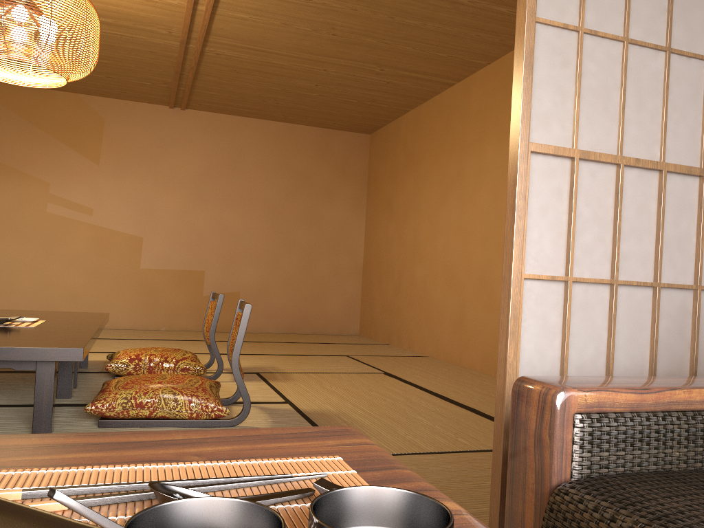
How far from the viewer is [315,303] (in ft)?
24.2

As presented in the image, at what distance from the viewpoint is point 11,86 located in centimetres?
629

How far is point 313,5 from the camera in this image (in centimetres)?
408

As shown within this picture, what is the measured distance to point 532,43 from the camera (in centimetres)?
138

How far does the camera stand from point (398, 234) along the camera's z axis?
21.5 feet

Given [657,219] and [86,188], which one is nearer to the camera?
[657,219]

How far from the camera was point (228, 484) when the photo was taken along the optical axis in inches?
18.8

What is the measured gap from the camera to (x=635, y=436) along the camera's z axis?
96 cm

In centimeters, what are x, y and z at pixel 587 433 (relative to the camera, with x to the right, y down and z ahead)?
(36, 24, 93)

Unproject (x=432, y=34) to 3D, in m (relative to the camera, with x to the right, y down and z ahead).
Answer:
(0.59, -1.76, 4.44)

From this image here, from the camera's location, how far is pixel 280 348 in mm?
5697

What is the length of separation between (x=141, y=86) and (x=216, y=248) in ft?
6.21

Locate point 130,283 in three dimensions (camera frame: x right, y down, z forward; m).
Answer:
(-2.43, 0.08, 6.69)

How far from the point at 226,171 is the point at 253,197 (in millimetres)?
422

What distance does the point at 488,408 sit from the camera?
11.2 ft

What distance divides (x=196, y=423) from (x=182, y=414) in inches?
3.0

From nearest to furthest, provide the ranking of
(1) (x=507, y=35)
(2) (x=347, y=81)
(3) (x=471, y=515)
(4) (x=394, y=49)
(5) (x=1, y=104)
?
(3) (x=471, y=515) < (1) (x=507, y=35) < (4) (x=394, y=49) < (2) (x=347, y=81) < (5) (x=1, y=104)

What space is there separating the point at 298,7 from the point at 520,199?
329cm

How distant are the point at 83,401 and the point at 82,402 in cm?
1

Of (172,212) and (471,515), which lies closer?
(471,515)

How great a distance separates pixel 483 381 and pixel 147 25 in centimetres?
363

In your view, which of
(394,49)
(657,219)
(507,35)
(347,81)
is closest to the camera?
(657,219)

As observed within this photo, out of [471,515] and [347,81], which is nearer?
[471,515]
